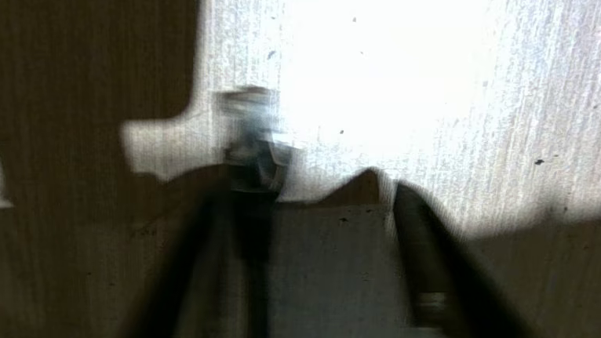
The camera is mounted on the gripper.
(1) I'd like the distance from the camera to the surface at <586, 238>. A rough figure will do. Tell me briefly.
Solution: Maybe 15 centimeters.
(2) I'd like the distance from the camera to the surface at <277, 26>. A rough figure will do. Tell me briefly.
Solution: Maybe 13 centimeters.
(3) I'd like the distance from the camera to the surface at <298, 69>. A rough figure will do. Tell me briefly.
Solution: Maybe 13 centimeters.
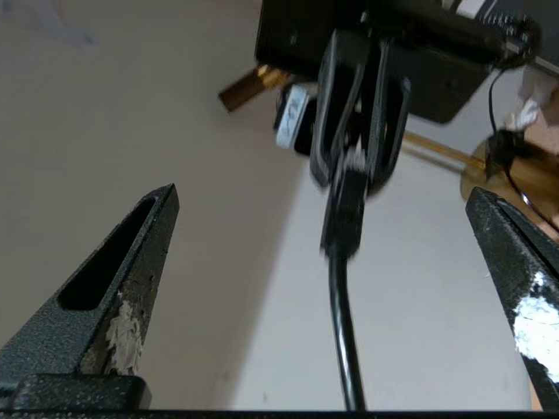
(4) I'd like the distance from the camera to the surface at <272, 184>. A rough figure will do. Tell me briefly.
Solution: Maybe 51 centimeters.
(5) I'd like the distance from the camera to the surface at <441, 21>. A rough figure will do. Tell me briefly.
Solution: Maybe 17 centimeters.
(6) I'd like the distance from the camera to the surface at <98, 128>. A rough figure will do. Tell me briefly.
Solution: Maybe 47 centimeters.
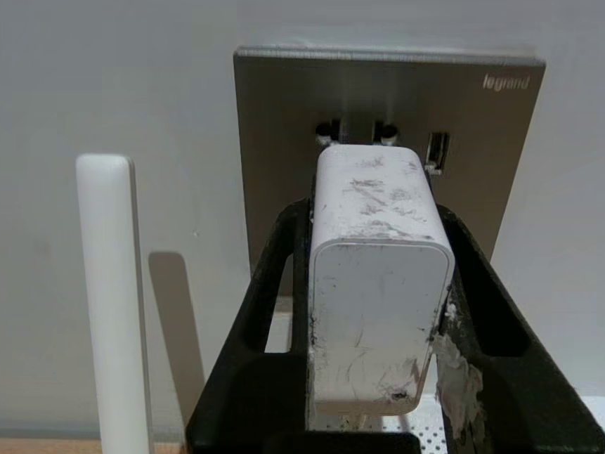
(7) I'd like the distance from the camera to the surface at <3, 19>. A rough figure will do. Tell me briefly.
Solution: Maybe 13 centimeters.
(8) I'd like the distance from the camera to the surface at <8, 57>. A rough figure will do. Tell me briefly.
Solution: Maybe 14 centimeters.
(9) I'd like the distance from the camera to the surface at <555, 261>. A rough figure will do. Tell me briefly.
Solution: Maybe 16 centimeters.
